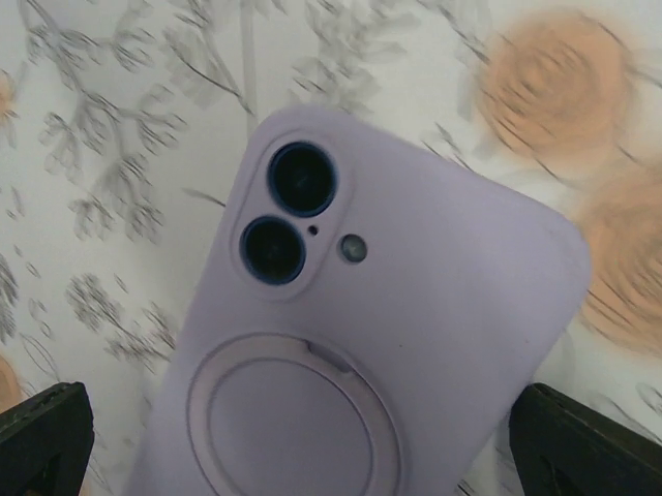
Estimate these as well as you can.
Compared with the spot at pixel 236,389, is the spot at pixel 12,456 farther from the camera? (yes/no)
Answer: no
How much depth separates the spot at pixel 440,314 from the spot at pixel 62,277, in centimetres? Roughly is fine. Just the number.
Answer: 4
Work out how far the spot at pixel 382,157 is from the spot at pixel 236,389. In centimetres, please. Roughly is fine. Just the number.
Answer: 7
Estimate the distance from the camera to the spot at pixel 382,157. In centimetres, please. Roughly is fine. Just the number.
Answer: 10
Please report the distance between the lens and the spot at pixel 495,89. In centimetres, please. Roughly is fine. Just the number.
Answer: 9
